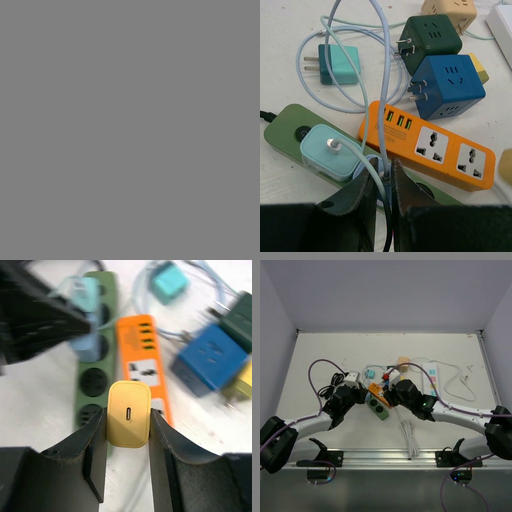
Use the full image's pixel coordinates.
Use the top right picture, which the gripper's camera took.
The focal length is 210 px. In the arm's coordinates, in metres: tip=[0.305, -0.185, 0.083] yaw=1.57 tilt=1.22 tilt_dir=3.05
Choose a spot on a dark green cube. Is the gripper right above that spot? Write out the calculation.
Dark green cube: at (428, 37)
Where the gripper would land: (370, 176)
Offset right in the picture ≈ 0.053 m
Offset up in the picture ≈ 0.154 m
Picture right, in the arm's axes = (cos(yaw), sin(yaw)) = (cos(1.57), sin(1.57)) = (0.001, 1.000)
Picture up, in the arm's axes = (-sin(yaw), cos(yaw)) = (-1.000, 0.001)
Move = offset right × picture right + offset up × picture up = 0.053 × (0.001, 1.000) + 0.154 × (-1.000, 0.001) = (-0.154, 0.053) m
Goal = tip + move = (0.305, -0.185) + (-0.154, 0.053) = (0.151, -0.132) m
Length of the move = √((-0.154)² + 0.053²) = 0.163 m
Lined up (within 0.02 m)? 0.163 ≥ 0.02, so no
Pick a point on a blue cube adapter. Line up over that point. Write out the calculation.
Blue cube adapter: at (449, 84)
Where the gripper would land: (370, 176)
Offset right in the picture ≈ 0.073 m
Offset up in the picture ≈ 0.091 m
Picture right, in the arm's axes = (cos(yaw), sin(yaw)) = (cos(1.57), sin(1.57)) = (0.001, 1.000)
Picture up, in the arm's axes = (-sin(yaw), cos(yaw)) = (-1.000, 0.001)
Move = offset right × picture right + offset up × picture up = 0.073 × (0.001, 1.000) + 0.091 × (-1.000, 0.001) = (-0.091, 0.073) m
Goal = tip + move = (0.305, -0.185) + (-0.091, 0.073) = (0.214, -0.112) m
Length of the move = √((-0.091)² + 0.073²) = 0.117 m
Lined up before the move (within 0.02 m)? 0.117 ≥ 0.02, so no
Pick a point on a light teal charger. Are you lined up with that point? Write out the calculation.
Light teal charger: at (326, 153)
Where the gripper would land: (370, 176)
Offset right in the picture ≈ -0.042 m
Offset up in the picture ≈ 0.005 m
Picture right, in the arm's axes = (cos(yaw), sin(yaw)) = (cos(1.57), sin(1.57)) = (0.001, 1.000)
Picture up, in the arm's axes = (-sin(yaw), cos(yaw)) = (-1.000, 0.001)
Move = offset right × picture right + offset up × picture up = -0.042 × (0.001, 1.000) + 0.005 × (-1.000, 0.001) = (-0.005, -0.042) m
Goal = tip + move = (0.305, -0.185) + (-0.005, -0.042) = (0.300, -0.227) m
Length of the move = √((-0.005)² + (-0.042)²) = 0.042 m
Lined up (within 0.02 m)? 0.042 ≥ 0.02, so no
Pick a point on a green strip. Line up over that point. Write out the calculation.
Green strip: at (284, 126)
Where the gripper would land: (370, 176)
Offset right in the picture ≈ -0.085 m
Offset up in the picture ≈ 0.037 m
Picture right, in the arm's axes = (cos(yaw), sin(yaw)) = (cos(1.57), sin(1.57)) = (0.001, 1.000)
Picture up, in the arm's axes = (-sin(yaw), cos(yaw)) = (-1.000, 0.001)
Move = offset right × picture right + offset up × picture up = -0.085 × (0.001, 1.000) + 0.037 × (-1.000, 0.001) = (-0.037, -0.085) m
Goal = tip + move = (0.305, -0.185) + (-0.037, -0.085) = (0.268, -0.270) m
Length of the move = √((-0.037)² + (-0.085)²) = 0.093 m
Lined up before the move (within 0.02 m)? 0.093 ≥ 0.02, so no
